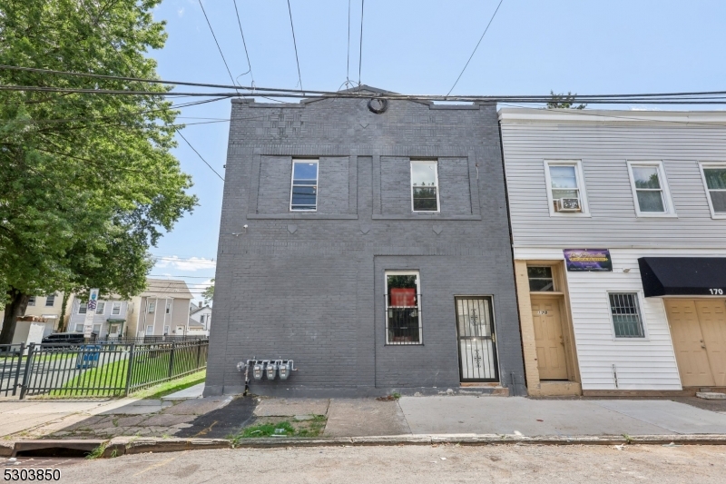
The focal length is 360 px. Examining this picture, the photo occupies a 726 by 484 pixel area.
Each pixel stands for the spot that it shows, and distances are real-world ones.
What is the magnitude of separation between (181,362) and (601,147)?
14975 mm

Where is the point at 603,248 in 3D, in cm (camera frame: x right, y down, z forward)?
(654, 17, 981)

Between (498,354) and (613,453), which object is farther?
(498,354)

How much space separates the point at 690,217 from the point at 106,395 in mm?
16185

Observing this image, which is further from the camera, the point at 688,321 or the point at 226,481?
the point at 688,321

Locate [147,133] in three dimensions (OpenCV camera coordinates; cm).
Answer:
(-811, -410, 1355)

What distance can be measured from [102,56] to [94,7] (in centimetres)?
168

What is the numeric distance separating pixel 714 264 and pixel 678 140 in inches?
153

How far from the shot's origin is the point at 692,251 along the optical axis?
387 inches

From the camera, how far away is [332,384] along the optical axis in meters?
8.79

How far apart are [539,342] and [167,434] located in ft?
28.9

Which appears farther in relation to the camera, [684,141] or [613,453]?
[684,141]

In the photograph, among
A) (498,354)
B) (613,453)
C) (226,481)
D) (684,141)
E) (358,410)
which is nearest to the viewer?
(226,481)

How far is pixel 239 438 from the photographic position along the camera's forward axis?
588cm

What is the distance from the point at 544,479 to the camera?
443 cm

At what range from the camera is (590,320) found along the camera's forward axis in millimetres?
9344

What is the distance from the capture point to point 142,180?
14641mm

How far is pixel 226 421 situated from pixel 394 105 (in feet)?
30.1

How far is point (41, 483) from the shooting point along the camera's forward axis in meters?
4.42

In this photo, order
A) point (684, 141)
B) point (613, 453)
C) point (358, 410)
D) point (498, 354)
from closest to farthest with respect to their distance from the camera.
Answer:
point (613, 453) → point (358, 410) → point (498, 354) → point (684, 141)

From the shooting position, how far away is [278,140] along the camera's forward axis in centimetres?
1041

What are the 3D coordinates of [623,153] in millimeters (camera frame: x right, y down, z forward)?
(7709, -2628, 10641)

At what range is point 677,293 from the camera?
8.91m
